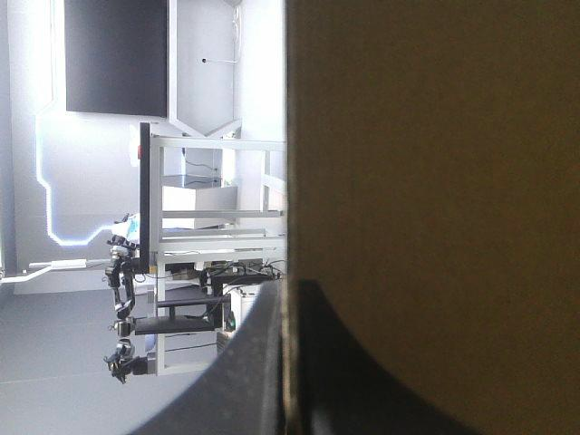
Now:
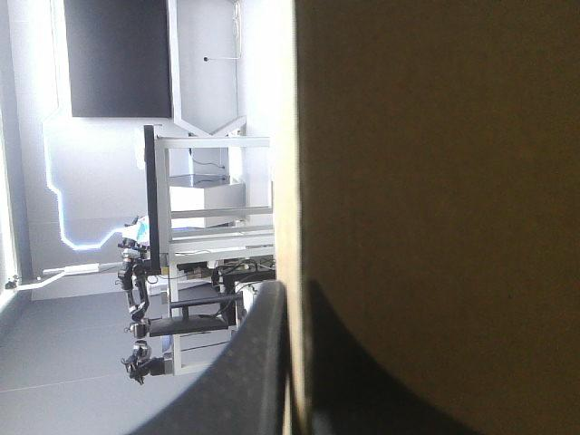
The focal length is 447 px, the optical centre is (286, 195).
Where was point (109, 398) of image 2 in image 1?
[89, 396]
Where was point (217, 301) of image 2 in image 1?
[204, 302]
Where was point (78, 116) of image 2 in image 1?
[72, 111]
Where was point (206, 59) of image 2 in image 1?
[204, 60]
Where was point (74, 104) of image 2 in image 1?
[69, 99]
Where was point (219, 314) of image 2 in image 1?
[206, 316]
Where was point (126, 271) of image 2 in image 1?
[114, 268]
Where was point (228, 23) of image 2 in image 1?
[228, 26]
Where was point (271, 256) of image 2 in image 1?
[260, 260]
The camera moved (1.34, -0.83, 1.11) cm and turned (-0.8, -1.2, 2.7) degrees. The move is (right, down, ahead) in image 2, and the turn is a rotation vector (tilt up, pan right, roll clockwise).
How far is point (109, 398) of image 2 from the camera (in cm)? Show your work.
Same point in image 1: (89, 396)
Lens distortion: small
With the camera's turn undone = (89, 396) rotated by (0.8, 1.2, -2.7) degrees = (111, 396)
Shift in x = 111 − 109 = 2 px, too small to triangulate
Depth ≈ 334.6 cm
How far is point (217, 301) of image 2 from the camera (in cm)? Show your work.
Same point in image 1: (204, 302)
Lens distortion: small
With the camera's turn undone = (204, 302) rotated by (0.8, 1.2, -2.7) degrees = (219, 299)
Shift in x = 219 − 217 = 2 px, too small to triangulate
Depth ≈ 294.1 cm
